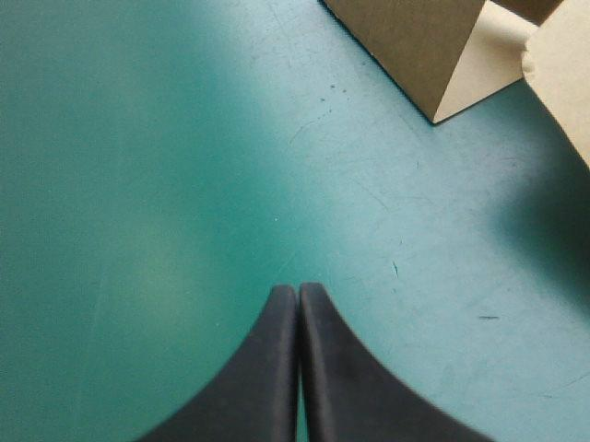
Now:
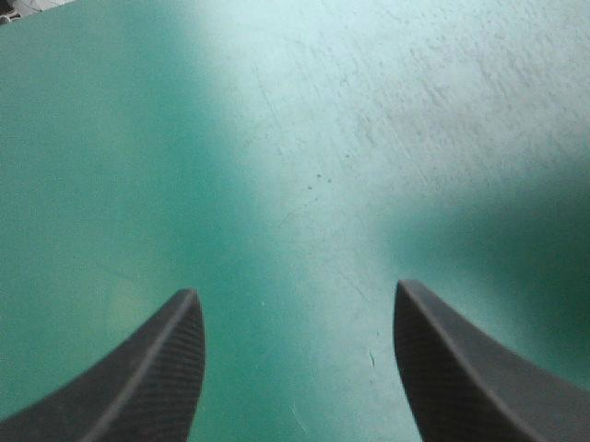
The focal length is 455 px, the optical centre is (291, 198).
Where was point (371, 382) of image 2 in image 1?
[395, 291]
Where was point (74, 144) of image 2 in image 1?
[74, 74]
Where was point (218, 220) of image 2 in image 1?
[226, 139]
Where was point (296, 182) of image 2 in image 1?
[308, 95]
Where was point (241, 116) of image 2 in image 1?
[247, 31]
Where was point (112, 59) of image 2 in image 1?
out of view
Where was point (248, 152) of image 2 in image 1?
[255, 68]
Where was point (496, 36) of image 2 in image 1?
out of view
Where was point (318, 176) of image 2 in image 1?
[331, 86]
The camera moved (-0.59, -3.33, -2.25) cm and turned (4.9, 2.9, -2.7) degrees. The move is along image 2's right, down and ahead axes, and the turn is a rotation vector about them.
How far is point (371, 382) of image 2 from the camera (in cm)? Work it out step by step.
Match in image 1: (395, 291)
Lens distortion: small
With the camera's turn undone = (395, 291) rotated by (-4.9, -2.9, 2.7) degrees = (368, 336)
Shift in y = 336 - 382 = -46 px
Pixels from centre = 336 - 198 = 138 px
Depth = (focal length * move down - pixels from centre * move ahead) / shift = (455 * (-3.33) - 138 * (-2.25)) / (-46) = (-1515.15 - (-310.5)) / (-46) = -1204.65 / (-46) = 26.2 cm
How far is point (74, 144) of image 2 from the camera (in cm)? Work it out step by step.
Match in image 1: (74, 74)
Lens distortion: small
With the camera's turn undone = (74, 74) rotated by (-4.9, -2.9, 2.7) degrees = (55, 102)
Shift in y = 102 - 144 = -42 px
Pixels from centre = 102 - 198 = -96 px
Depth = (focal length * move down - pixels from centre * move ahead) / shift = (455 * (-3.33) - (-96) * (-2.25)) / (-42) = (-1515.15 - 216) / (-42) = -1731.15 / (-42) = 41.2 cm
